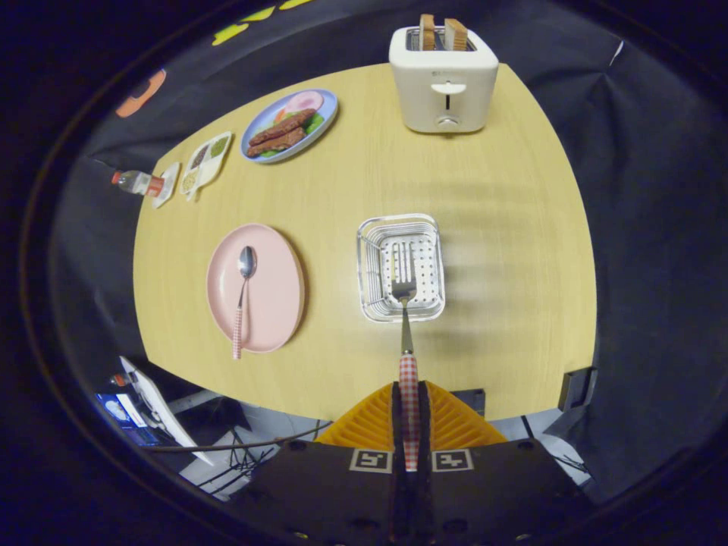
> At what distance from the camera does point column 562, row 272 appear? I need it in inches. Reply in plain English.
Measured from the camera, point column 562, row 272 is 9.7 in away.
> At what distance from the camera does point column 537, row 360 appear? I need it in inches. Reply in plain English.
Measured from the camera, point column 537, row 360 is 9.8 in away.
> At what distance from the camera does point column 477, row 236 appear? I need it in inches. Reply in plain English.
Measured from the camera, point column 477, row 236 is 11.2 in away.
